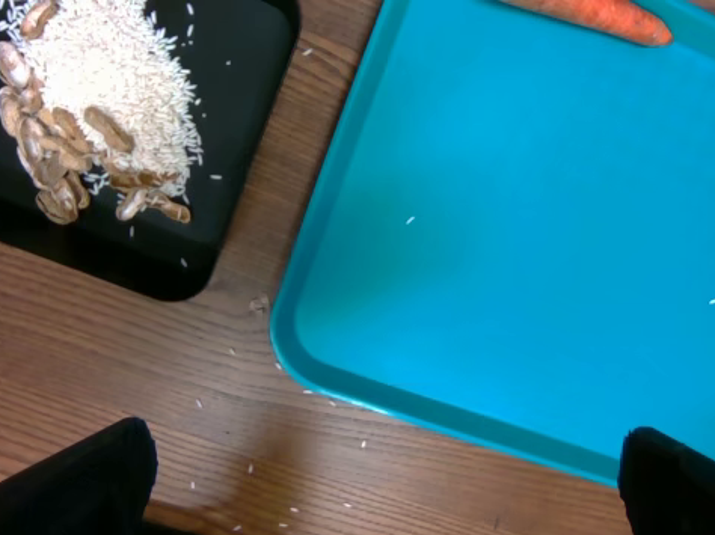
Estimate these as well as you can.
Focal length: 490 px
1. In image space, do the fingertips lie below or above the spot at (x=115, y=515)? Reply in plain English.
In the camera image, the fingertips are above the spot at (x=115, y=515).
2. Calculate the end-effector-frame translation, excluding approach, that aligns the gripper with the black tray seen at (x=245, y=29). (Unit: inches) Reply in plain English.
To center the black tray seen at (x=245, y=29) on the tool axis, the gripper moves 3 inches left and 3 inches up.
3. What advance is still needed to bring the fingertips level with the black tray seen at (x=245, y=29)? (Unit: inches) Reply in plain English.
In the pointing direction, the distance still to close between the jaws and the black tray seen at (x=245, y=29) is 9 inches.
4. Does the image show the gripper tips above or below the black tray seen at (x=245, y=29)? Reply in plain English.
The gripper tips appear below the black tray seen at (x=245, y=29) in the image.
